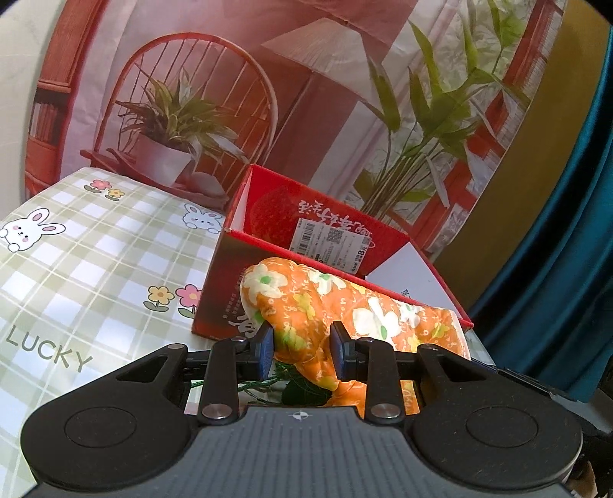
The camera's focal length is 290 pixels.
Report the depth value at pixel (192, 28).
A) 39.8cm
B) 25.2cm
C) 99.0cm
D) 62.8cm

A) 39.8cm

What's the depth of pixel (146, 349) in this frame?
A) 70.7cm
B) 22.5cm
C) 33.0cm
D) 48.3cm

B) 22.5cm

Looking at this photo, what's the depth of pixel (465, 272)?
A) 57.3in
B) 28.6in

B) 28.6in

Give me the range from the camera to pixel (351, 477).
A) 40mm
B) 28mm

A) 40mm

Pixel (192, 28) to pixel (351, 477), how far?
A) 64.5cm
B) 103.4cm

A) 64.5cm

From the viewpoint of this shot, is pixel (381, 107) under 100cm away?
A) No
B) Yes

B) Yes

